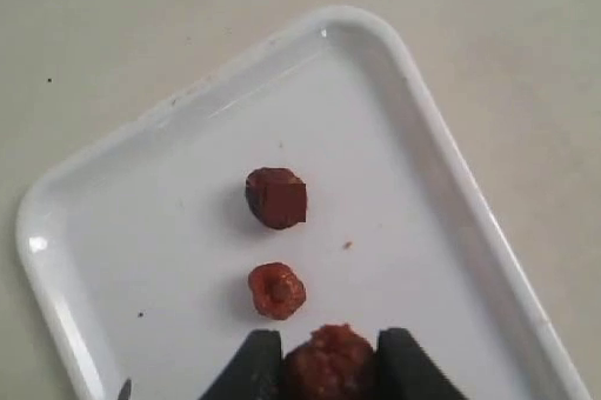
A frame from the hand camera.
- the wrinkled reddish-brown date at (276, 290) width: 2.4 centimeters
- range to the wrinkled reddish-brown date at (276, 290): 23.3 centimeters
